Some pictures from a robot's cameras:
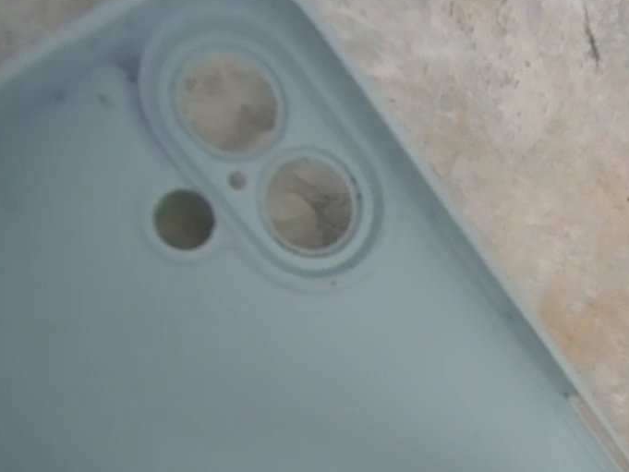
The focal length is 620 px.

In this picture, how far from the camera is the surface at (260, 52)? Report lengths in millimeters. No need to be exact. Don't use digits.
One hundred thirteen millimetres.
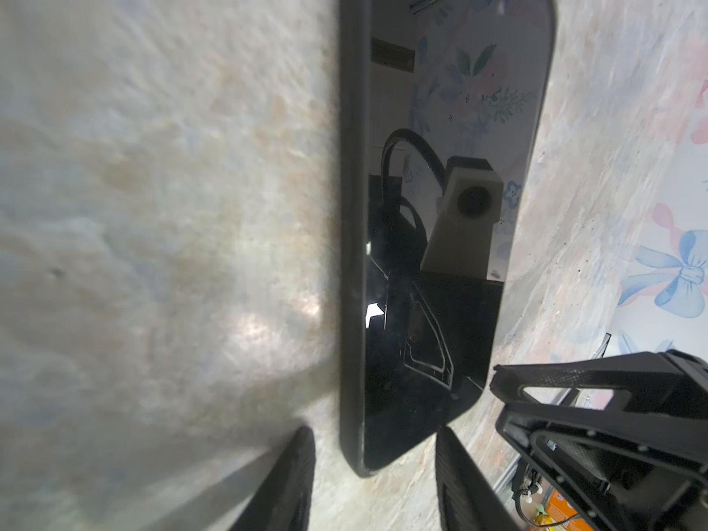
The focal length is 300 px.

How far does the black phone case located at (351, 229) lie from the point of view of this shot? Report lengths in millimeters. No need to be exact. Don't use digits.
Eighty-one millimetres.
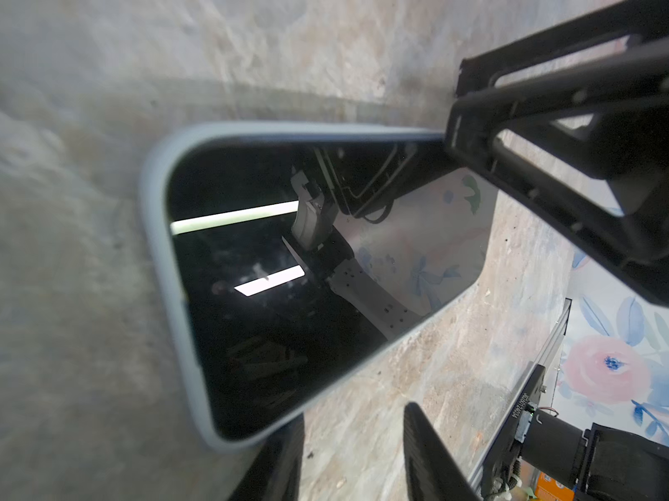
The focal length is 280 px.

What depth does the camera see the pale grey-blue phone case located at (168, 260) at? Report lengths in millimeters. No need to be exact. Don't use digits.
Sixty-one millimetres.
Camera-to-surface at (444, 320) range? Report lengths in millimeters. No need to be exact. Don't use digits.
One hundred sixty-two millimetres.
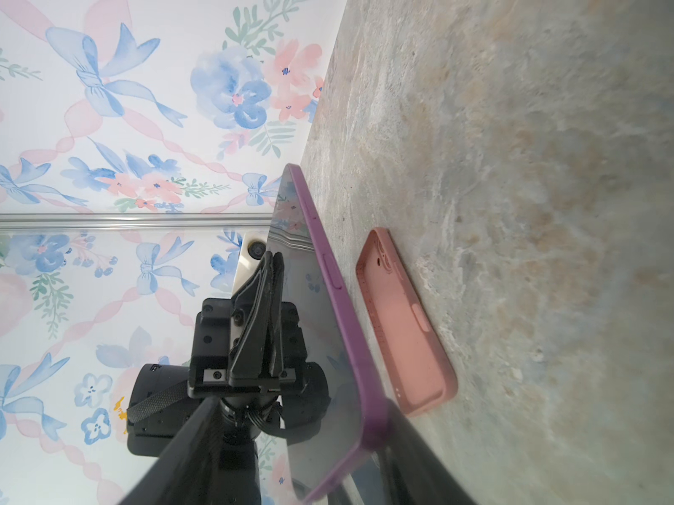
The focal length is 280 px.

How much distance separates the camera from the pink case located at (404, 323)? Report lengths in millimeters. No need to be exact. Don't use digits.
Two hundred sixty-one millimetres.
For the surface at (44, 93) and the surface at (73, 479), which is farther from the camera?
The surface at (73, 479).
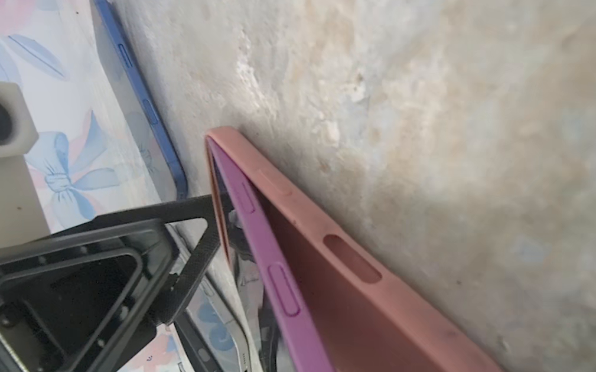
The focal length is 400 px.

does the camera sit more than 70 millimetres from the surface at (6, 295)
Yep.
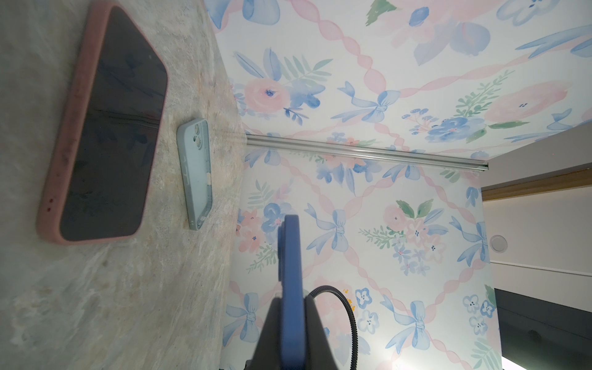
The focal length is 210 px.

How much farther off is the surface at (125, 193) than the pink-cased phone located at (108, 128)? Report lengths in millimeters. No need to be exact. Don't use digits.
Twenty-one millimetres.
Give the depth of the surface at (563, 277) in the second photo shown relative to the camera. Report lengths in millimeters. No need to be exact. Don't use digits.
Two hundred thirty millimetres.
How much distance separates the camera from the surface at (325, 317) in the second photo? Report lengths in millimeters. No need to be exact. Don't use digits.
Eighty-six millimetres.
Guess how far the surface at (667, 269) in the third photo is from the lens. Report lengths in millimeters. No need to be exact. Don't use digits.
Seventy-one millimetres.
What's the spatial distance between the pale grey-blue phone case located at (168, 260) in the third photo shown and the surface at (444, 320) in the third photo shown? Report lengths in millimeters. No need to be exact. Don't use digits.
One hundred forty-seven millimetres.
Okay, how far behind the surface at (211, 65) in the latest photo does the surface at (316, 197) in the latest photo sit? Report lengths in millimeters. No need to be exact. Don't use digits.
Four hundred forty-two millimetres.
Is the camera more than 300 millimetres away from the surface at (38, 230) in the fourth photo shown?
Yep.
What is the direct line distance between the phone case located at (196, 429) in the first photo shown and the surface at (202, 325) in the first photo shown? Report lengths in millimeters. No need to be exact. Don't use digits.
Fourteen millimetres.
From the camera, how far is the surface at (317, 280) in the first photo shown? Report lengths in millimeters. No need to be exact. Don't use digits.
One hundred six millimetres.
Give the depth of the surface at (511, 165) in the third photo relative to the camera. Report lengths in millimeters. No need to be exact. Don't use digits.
Eighty-four millimetres.
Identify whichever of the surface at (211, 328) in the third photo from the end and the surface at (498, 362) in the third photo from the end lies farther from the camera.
The surface at (211, 328) in the third photo from the end.
